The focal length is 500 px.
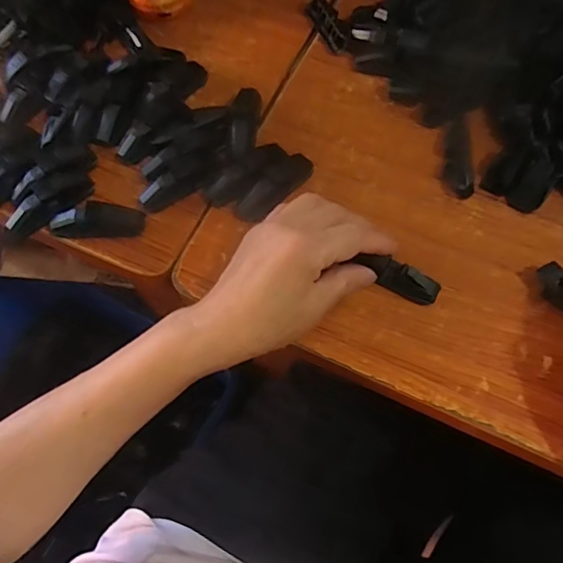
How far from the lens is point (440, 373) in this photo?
0.348 m

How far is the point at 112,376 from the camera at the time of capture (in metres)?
0.316

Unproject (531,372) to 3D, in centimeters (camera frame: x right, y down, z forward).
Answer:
(17.5, 6.4, 34.9)

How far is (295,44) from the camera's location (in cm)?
48.5

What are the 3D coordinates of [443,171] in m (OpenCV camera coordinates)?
(0.136, -0.092, 0.416)

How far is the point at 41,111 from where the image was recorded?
44.2cm

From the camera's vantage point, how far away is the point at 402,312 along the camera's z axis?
14.25 inches

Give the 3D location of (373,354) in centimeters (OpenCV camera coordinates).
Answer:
(6.5, 5.2, 35.4)

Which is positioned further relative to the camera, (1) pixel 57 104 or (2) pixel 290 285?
(1) pixel 57 104

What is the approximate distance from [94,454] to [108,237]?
168 mm

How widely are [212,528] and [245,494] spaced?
3.6 cm

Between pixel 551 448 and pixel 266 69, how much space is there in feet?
1.289

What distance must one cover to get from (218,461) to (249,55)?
376 mm

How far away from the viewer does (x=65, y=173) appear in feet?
1.347

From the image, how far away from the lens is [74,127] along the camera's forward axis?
43.0 cm

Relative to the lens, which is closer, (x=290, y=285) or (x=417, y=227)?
(x=290, y=285)

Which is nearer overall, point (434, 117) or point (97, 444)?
point (97, 444)

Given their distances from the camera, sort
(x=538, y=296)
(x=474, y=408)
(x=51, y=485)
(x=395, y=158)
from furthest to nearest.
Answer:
(x=395, y=158) > (x=538, y=296) > (x=474, y=408) > (x=51, y=485)

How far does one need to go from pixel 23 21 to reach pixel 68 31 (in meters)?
0.040

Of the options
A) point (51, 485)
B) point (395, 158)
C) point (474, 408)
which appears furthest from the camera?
point (395, 158)

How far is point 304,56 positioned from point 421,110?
0.411ft

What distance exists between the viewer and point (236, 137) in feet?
1.363

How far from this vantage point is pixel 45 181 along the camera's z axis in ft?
1.319
